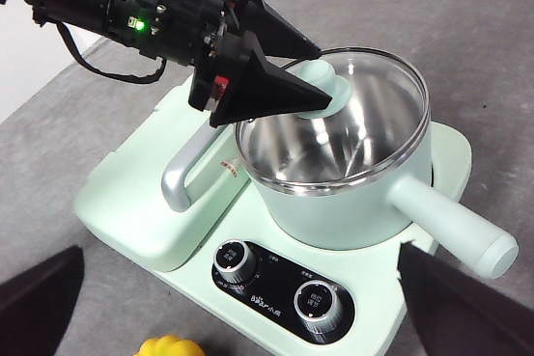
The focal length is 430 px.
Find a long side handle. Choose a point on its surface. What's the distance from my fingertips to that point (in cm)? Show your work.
Where the fingertips would meet: pixel (243, 258), depth ≈ 12.3 cm
Long side handle: pixel (478, 242), depth ≈ 26.3 cm
Forward = object depth - fingertip depth = 26.3 - 12.3 = 14.0 cm
Right of the fingertips ≈ 14.2 cm
Down from the fingertips ≈ 2.4 cm
Total distance = √(forward² + right² + down²) = √(14.0² + 14.2² + 2.4²) = 20.1 cm
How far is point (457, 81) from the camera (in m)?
0.516
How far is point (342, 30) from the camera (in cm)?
66.6
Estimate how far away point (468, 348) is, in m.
0.090
